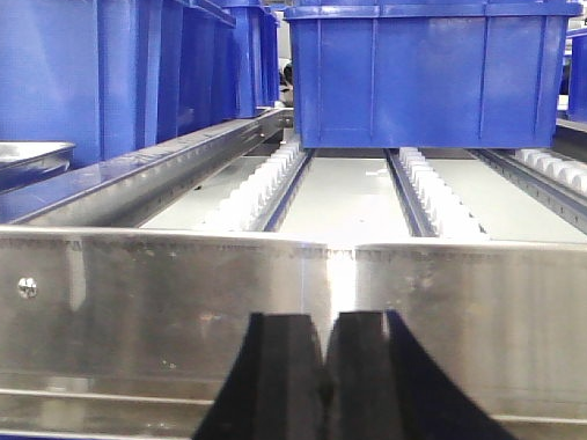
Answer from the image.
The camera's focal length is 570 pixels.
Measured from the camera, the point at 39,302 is 24.9 cm away.
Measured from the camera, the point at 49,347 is 25.2 cm away.
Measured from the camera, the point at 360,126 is 72.7 cm away.
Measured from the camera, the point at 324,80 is 70.7 cm away.
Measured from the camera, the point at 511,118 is 69.7 cm away.
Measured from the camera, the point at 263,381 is 9.3 cm away.
